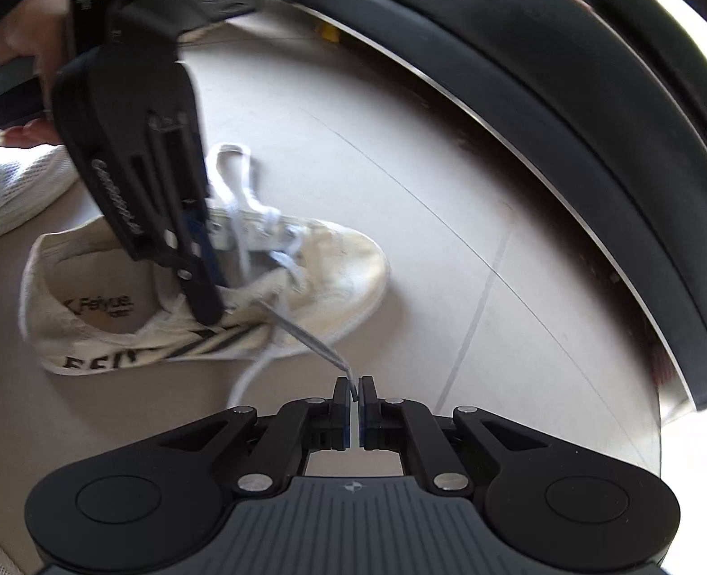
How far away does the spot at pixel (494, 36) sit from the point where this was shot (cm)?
About 35.1 cm from the camera.
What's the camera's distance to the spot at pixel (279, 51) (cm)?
Approximately 51.9 cm.
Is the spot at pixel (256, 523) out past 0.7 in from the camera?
Yes
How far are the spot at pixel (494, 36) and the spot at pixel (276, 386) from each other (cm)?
51.2 cm or so.
